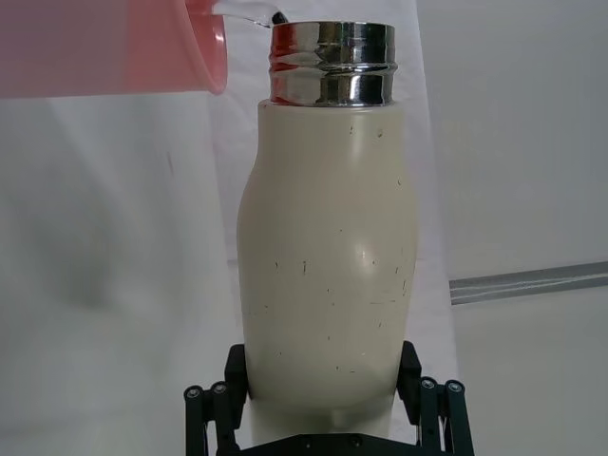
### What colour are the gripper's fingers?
Black

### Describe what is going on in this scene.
A black gripper holds a cream bottle with a shiny neck and small dark scuffs on its body. A pink container reaches in from the upper left, with what looks like clear liquid coming from its rim towards the top of the bottle. The background is mostly plain white and grey.

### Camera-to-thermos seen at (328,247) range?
That's 113 mm.

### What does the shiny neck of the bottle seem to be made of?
Polished metal

